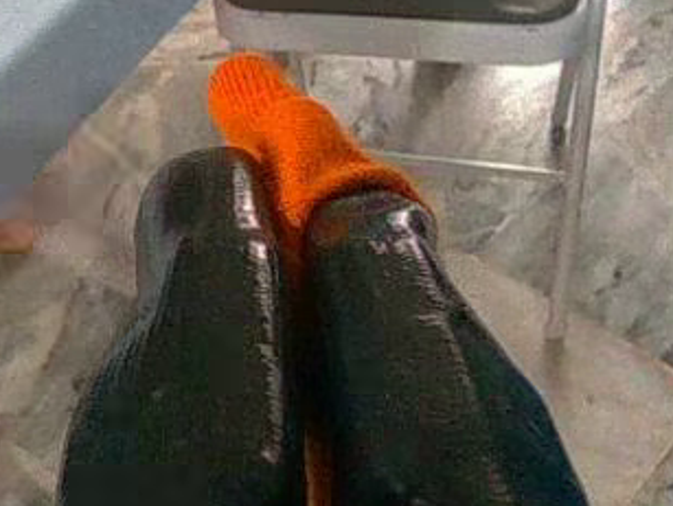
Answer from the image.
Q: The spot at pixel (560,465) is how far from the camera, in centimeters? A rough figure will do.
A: 7 cm
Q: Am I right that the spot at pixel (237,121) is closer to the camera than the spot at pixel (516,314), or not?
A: yes
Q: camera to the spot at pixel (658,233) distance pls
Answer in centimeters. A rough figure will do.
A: 124 cm
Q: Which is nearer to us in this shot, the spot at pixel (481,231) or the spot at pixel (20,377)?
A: the spot at pixel (20,377)
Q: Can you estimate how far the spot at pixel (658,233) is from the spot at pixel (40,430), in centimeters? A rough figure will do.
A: 82 cm
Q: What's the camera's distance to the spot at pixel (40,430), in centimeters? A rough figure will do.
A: 102 cm
